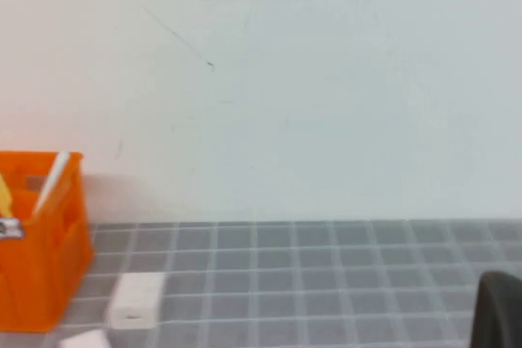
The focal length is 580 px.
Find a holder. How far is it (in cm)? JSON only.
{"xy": [35, 241], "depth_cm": 49.7}
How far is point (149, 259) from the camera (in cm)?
64.3
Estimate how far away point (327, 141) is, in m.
0.678
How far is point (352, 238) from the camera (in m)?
0.687
